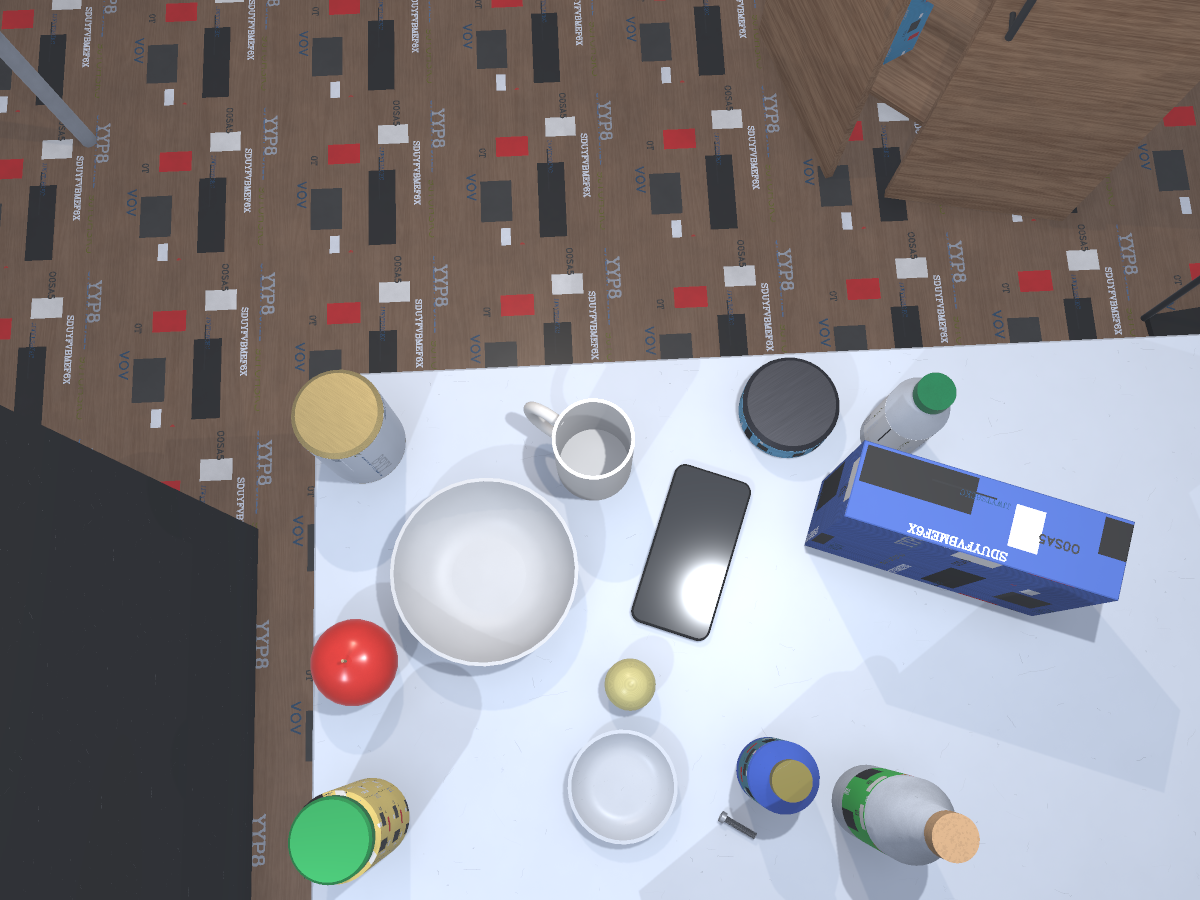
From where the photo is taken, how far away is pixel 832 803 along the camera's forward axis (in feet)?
2.97

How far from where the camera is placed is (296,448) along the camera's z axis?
6.245 feet

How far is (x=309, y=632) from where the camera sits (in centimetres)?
183.4

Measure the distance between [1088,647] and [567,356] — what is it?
1162 mm

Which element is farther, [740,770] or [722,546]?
[722,546]

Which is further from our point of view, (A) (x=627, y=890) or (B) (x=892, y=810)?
(A) (x=627, y=890)

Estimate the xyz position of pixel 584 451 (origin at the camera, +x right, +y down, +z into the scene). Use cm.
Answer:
(-1.4, 0.1, 96.9)

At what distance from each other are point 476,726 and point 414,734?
53 millimetres

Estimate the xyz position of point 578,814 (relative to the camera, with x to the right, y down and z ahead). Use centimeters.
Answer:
(-1.8, 29.7, 88.9)

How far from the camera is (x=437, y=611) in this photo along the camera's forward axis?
3.053 ft

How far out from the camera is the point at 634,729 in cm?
92.1

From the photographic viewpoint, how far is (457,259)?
6.496 feet

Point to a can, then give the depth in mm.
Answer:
[348,426], 865 mm

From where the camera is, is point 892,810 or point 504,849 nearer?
point 892,810

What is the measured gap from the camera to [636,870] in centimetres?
89.6

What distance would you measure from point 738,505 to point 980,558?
0.23 m

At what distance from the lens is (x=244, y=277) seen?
77.67 inches

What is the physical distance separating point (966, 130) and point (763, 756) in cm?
126.8

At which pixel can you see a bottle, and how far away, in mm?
(778,775), 801 mm
